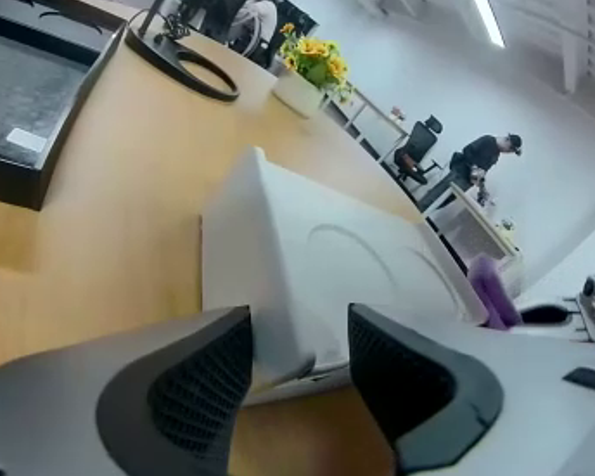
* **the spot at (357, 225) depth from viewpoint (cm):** 16.9
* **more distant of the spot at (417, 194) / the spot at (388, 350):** spot at (417, 194)
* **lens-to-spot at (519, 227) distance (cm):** 257.5
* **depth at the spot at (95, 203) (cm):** 15.6
